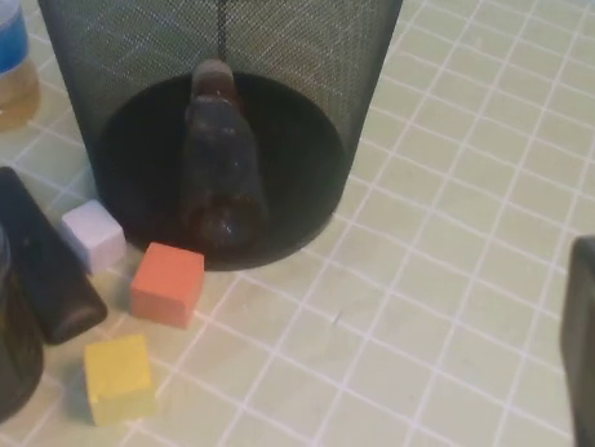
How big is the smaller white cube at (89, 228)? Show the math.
True span: about 4.1 cm
Endpoints: (75, 209), (114, 262)
Span in the image = sqrt((114 - 75)^2 + (262 - 209)^2) = 66 px
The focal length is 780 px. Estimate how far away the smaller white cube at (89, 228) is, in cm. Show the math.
Depth = focal length * true span / span in the image = 780 * 4.1 / 66 = 48.5 cm
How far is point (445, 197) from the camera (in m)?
0.58
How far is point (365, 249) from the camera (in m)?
0.54
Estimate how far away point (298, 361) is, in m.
0.47
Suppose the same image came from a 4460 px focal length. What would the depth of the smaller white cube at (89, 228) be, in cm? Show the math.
Depth = focal length * true span / span in the image = 4460 * 4.1 / 66 = 277.1 cm
